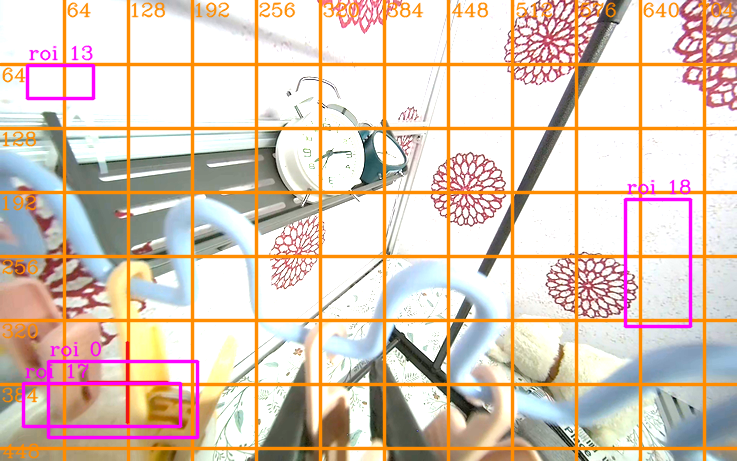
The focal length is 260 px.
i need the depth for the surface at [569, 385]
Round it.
0.53 m
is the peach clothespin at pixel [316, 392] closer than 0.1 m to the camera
Yep
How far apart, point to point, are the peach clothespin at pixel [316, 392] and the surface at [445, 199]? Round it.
0.85 m
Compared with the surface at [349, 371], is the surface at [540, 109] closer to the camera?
Nope
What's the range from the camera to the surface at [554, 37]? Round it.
0.59 m
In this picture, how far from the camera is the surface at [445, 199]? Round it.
0.85 m
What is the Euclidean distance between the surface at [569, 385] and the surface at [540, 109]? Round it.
0.59 m
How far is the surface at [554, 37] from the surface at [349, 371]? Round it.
0.83 m
